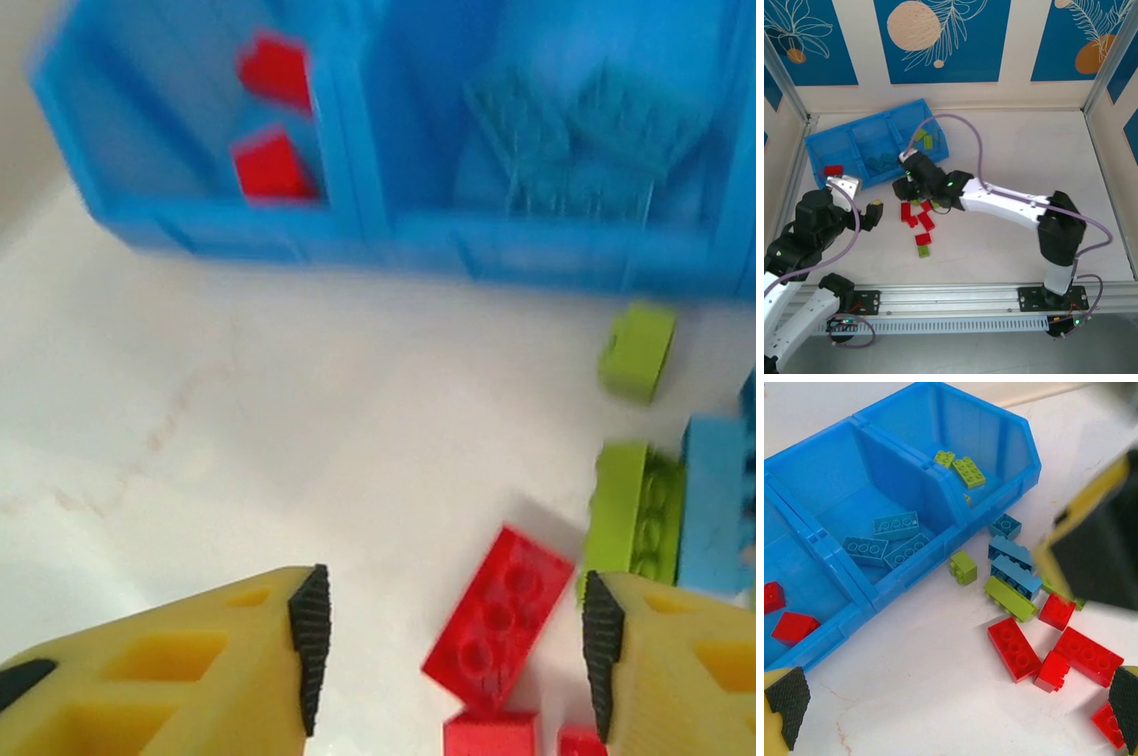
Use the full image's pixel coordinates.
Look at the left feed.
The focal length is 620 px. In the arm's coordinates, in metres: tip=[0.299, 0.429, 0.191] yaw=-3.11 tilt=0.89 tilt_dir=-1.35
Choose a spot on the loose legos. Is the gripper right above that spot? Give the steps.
Loose legos: pixel (720, 487)
Going straight down, the gripper lands at: (544, 622)
Error right in the image ≈ 0.065 m
Error up in the image ≈ 0.045 m
Image right, in the arm's axes = (cos(yaw), sin(yaw)) = (cos(-3.11), sin(-3.11)) = (-1.000, -0.032)
Image up, in the arm's axes = (-sin(yaw), cos(yaw)) = (0.032, -1.000)
Move = error right · image right + error up · image up = 0.065 · (-1.000, -0.032) + 0.045 · (0.032, -1.000) = (-0.064, -0.047) m
Target = tip + move = (0.299, 0.429) + (-0.064, -0.047) = (0.235, 0.382) m
Distance to move = √((-0.064)² + (-0.047)²) = 0.079 m
Lined up (within 0.02 m)? 0.079 ≥ 0.02, so no
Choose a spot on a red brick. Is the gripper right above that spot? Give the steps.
Red brick: pixel (497, 611)
Going straight down, the gripper lands at: (544, 622)
Error right in the image ≈ -0.018 m
Error up in the image ≈ 0.005 m
Image right, in the arm's axes = (cos(yaw), sin(yaw)) = (cos(-3.11), sin(-3.11)) = (-1.000, -0.032)
Image up, in the arm's axes = (-sin(yaw), cos(yaw)) = (0.032, -1.000)
Move = error right · image right + error up · image up = -0.018 · (-1.000, -0.032) + 0.005 · (0.032, -1.000) = (0.018, -0.004) m
Target = tip + move = (0.299, 0.429) + (0.018, -0.004) = (0.317, 0.425) m
Distance to move = √(0.018² + (-0.004)²) = 0.018 m
Lined up (within 0.02 m)? 0.018 < 0.02, so yes
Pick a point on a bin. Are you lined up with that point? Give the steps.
Bin: pixel (422, 244)
Going straight down, the gripper lands at: (544, 622)
Error right in the image ≈ -0.040 m
Error up in the image ≈ 0.147 m
Image right, in the arm's axes = (cos(yaw), sin(yaw)) = (cos(-3.11), sin(-3.11)) = (-1.000, -0.032)
Image up, in the arm's axes = (-sin(yaw), cos(yaw)) = (0.032, -1.000)
Move = error right · image right + error up · image up = -0.040 · (-1.000, -0.032) + 0.147 · (0.032, -1.000) = (0.045, -0.146) m
Target = tip + move = (0.299, 0.429) + (0.045, -0.146) = (0.344, 0.283) m
Distance to move = √(0.045² + (-0.146)²) = 0.153 m
Lined up (within 0.02 m)? 0.153 ≥ 0.02, so no
